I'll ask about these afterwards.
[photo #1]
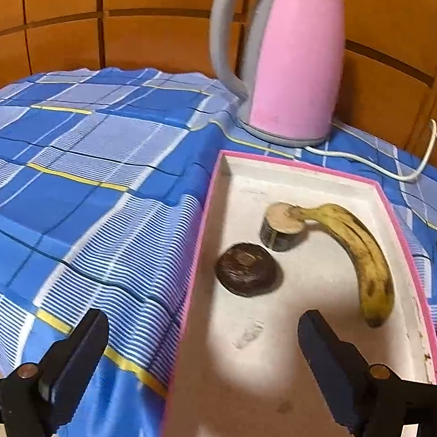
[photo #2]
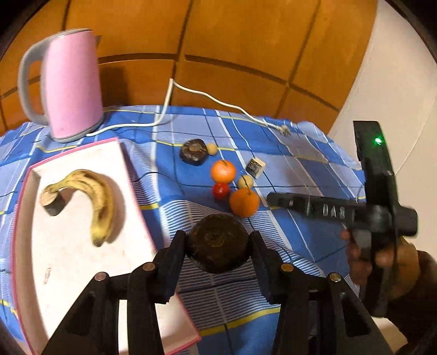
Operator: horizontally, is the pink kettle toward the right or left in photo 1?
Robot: right
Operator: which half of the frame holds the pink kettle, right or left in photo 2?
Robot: left
